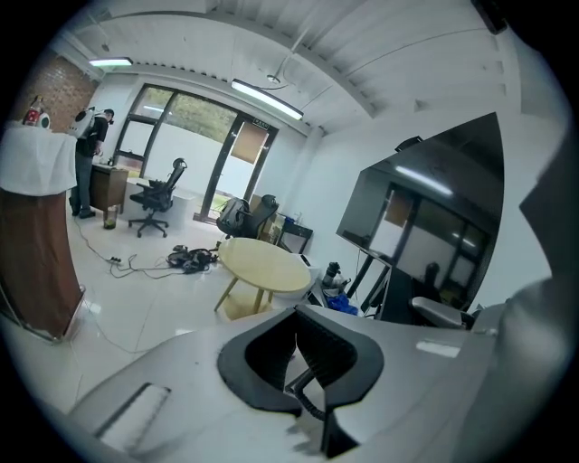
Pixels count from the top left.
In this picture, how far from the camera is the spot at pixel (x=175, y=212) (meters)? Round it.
Approx. 1.76 meters
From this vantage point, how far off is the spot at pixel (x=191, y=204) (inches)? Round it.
Approx. 82 inches
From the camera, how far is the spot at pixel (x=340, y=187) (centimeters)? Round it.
Approx. 162 centimeters
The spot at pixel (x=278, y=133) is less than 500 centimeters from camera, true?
Yes
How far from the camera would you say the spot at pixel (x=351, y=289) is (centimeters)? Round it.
Approx. 88 centimeters
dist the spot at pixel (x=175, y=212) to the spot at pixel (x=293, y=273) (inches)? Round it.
Approx. 85 inches
